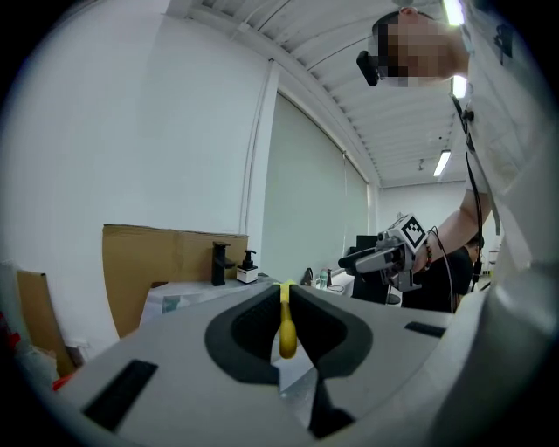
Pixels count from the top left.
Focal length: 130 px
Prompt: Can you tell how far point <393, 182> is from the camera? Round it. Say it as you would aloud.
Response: Three hundred sixty-one centimetres

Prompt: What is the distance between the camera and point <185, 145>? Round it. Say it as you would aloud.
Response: Forty-seven centimetres

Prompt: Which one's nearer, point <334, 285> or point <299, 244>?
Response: Point <299, 244>

